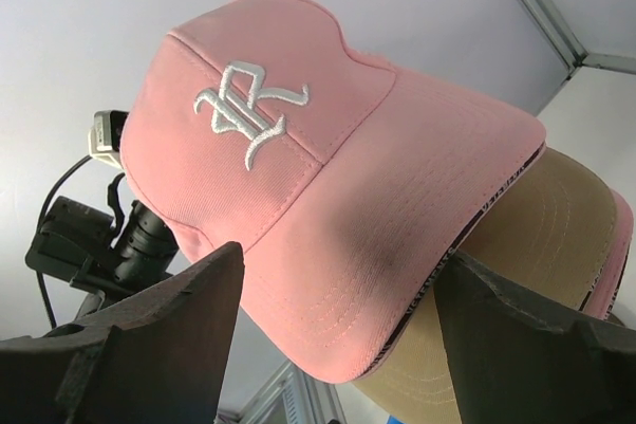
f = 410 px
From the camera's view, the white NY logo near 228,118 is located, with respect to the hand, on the left.
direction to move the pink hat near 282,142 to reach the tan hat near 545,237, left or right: right
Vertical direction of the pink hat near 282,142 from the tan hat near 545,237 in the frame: up
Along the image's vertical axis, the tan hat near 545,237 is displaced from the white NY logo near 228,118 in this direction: down.
